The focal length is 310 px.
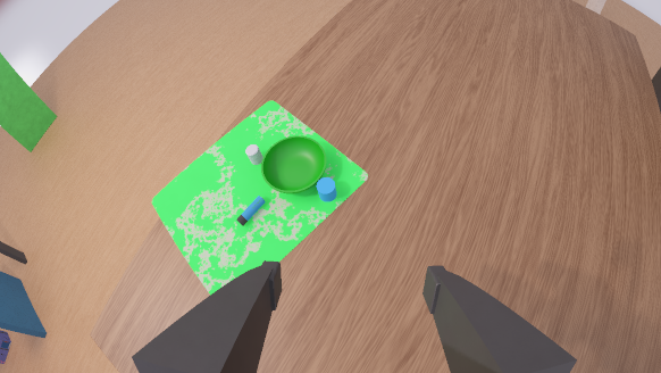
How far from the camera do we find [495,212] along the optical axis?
1.357ft

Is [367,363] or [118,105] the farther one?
[118,105]

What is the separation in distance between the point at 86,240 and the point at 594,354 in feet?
6.830

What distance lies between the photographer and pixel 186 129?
1641 mm

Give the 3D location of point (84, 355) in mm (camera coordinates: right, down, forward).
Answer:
(-1262, 853, 1059)

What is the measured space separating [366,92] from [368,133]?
0.096m

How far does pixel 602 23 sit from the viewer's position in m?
0.650

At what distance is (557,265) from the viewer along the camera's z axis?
1.184 feet

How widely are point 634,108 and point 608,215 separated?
0.371 m

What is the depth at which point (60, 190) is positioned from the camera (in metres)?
1.577

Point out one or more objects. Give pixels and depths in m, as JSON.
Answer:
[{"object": "cylinder", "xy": [326, 189], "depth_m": 0.431}, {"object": "bowl", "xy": [293, 164], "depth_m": 0.484}, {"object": "battery", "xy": [250, 210], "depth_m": 0.442}]

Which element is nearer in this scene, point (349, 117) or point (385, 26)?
point (349, 117)

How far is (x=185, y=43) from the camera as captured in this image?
211.2 centimetres

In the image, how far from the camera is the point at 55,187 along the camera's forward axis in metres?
1.602

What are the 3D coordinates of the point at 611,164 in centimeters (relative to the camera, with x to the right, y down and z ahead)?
(54.1, -4.4, 42.1)

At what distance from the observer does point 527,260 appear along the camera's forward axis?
372 millimetres

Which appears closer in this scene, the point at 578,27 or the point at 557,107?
the point at 557,107

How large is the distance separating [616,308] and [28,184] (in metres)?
3.213
